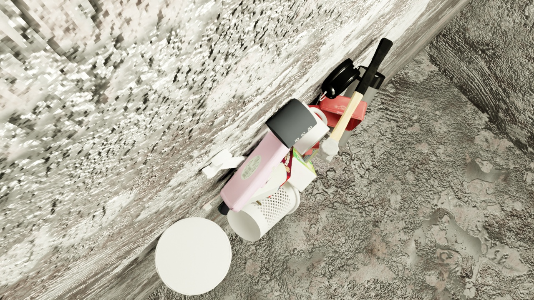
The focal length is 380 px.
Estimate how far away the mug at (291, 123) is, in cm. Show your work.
Edges: (275, 136), (307, 107)
Real size ≈ 8.9 cm
Apparent size = √((307 − 275)² + (136 − 107)²) = 43 px
Distance from the camera = focal length × real size / apparent size = 380 × 8.9 / 43 = 78.7 cm
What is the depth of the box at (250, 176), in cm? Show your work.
Edges: (280, 141), (227, 206)
Real size ≈ 19.7 cm
Apparent size = √((280 − 227)² + (206 − 141)²) = 84 px
Distance from the camera = focal length × real size / apparent size = 380 × 19.7 / 84 = 89.1 cm
